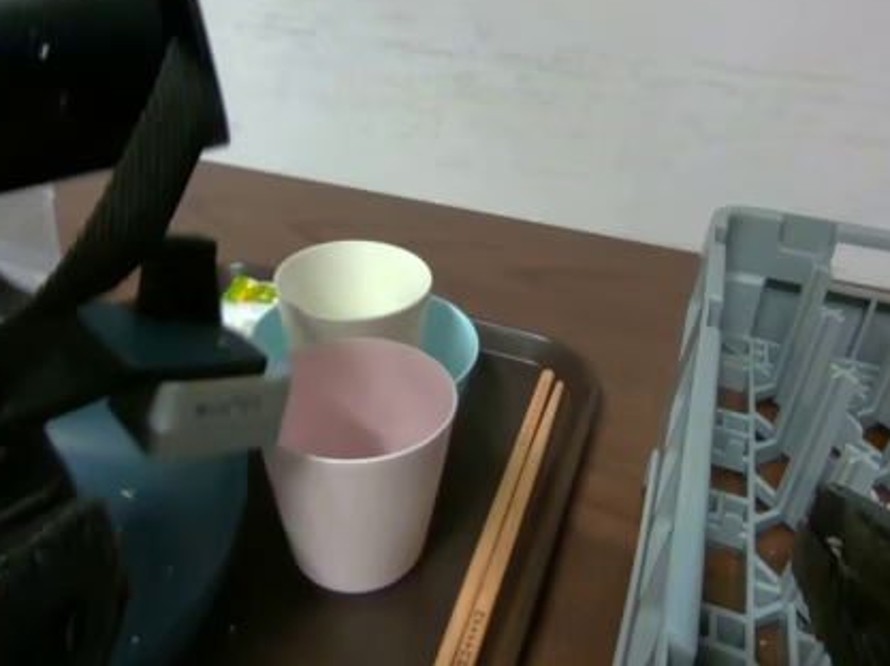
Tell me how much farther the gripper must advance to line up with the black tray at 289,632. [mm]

116 mm

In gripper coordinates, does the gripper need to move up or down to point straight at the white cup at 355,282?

down

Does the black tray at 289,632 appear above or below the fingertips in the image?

below

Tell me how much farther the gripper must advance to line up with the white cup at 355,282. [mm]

256 mm

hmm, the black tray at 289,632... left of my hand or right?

left

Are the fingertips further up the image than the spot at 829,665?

yes

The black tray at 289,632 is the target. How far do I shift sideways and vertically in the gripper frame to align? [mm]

left 61 mm, down 156 mm

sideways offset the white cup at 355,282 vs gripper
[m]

left 0.048 m

